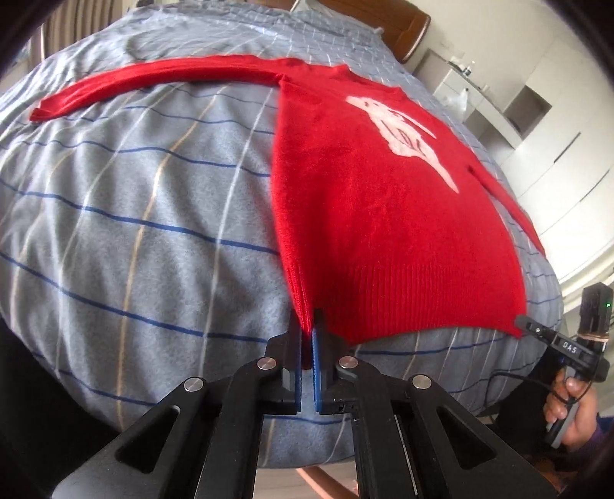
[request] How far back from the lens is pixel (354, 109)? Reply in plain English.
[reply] Judging by eye, pixel (354, 109) is 0.251m from the camera.
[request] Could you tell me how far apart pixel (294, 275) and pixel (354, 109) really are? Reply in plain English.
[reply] The Euclidean distance from pixel (294, 275) to pixel (354, 109) measures 0.244m.
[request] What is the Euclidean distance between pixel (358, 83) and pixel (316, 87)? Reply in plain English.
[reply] The distance of pixel (358, 83) from pixel (316, 87) is about 0.168m.
